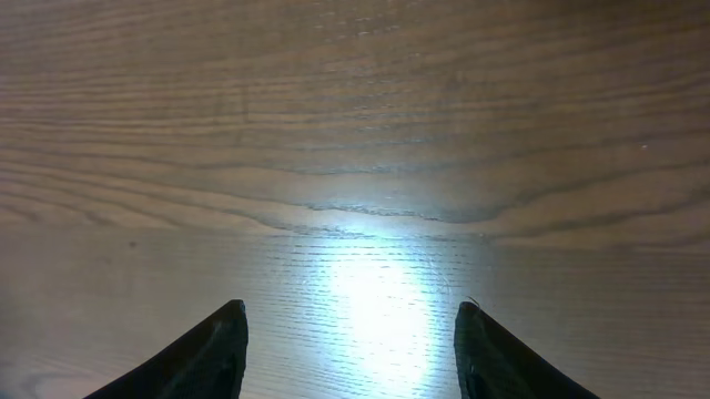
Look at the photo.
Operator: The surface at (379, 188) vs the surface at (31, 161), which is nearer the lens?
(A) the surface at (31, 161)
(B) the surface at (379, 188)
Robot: B
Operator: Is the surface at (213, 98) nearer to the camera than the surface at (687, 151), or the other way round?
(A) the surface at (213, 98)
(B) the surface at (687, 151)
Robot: B
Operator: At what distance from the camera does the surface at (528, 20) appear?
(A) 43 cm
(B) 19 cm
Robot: B
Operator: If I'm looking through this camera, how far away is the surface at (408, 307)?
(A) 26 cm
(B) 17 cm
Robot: A
